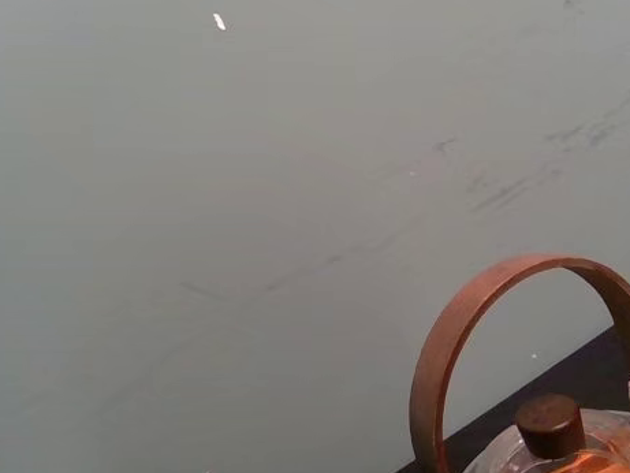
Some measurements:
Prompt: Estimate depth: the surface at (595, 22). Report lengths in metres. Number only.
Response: 0.434

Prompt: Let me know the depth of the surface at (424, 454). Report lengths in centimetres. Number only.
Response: 18.2

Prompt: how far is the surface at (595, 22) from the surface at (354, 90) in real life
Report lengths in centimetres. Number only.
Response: 21.6

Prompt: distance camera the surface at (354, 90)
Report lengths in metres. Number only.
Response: 0.401

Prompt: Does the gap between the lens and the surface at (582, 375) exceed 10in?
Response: yes

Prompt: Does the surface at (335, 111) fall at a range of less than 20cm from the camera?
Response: no

